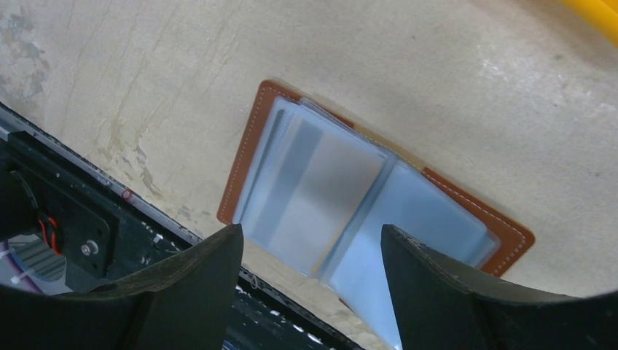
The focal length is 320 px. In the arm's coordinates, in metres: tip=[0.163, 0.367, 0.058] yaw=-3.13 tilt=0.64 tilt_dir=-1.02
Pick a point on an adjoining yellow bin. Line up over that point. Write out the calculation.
Adjoining yellow bin: at (603, 22)
Going straight down, the gripper lands at: (333, 210)
Error right in the picture ≈ 0.099 m
Error up in the picture ≈ 0.087 m
Picture right, in the arm's axes = (cos(yaw), sin(yaw)) = (cos(-3.13), sin(-3.13)) = (-1.000, -0.012)
Picture up, in the arm's axes = (-sin(yaw), cos(yaw)) = (0.012, -1.000)
Move = error right * picture right + error up * picture up = 0.099 * (-1.000, -0.012) + 0.087 * (0.012, -1.000) = (-0.098, -0.088) m
New position = tip + move = (0.163, 0.367) + (-0.098, -0.088) = (0.065, 0.279) m
Distance to move = sqrt((-0.098)^2 + (-0.088)^2) = 0.132 m
Lined up to begin with (within 0.02 m)? 0.132 >= 0.02, so no
